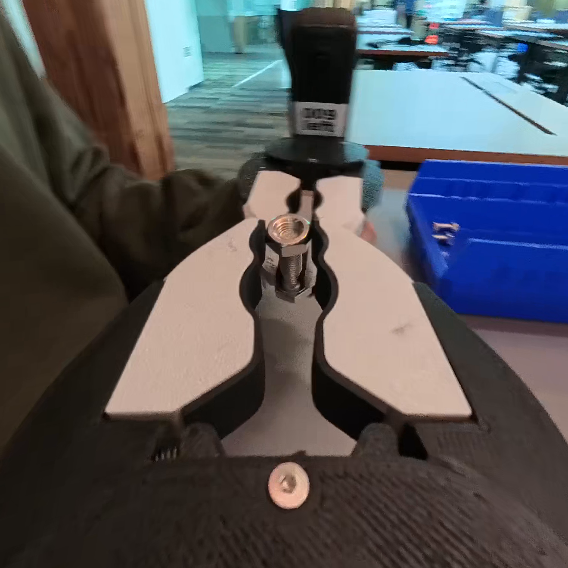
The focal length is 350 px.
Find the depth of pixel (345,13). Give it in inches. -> About 7.3 in.
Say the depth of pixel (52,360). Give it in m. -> Close to 0.251 m.
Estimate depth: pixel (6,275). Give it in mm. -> The depth is 229 mm.
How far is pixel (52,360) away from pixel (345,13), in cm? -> 29.5 cm
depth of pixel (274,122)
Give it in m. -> Looks like 3.571 m.
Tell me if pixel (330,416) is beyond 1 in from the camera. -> Yes.
